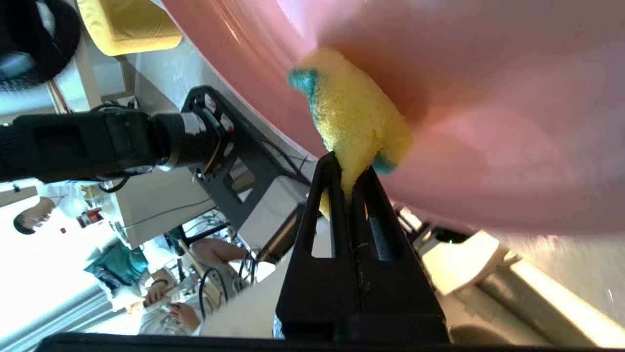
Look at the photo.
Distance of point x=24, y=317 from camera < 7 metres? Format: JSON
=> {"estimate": true}
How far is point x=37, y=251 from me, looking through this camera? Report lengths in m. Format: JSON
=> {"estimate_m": 3.53}
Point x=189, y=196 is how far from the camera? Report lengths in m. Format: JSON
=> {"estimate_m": 1.70}
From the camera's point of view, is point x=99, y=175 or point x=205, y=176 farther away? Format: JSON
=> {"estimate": "point x=205, y=176"}
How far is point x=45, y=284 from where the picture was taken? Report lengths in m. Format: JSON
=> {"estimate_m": 3.85}
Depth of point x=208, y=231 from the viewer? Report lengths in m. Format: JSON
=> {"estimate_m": 2.31}
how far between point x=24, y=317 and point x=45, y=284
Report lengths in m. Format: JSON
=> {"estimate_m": 0.55}
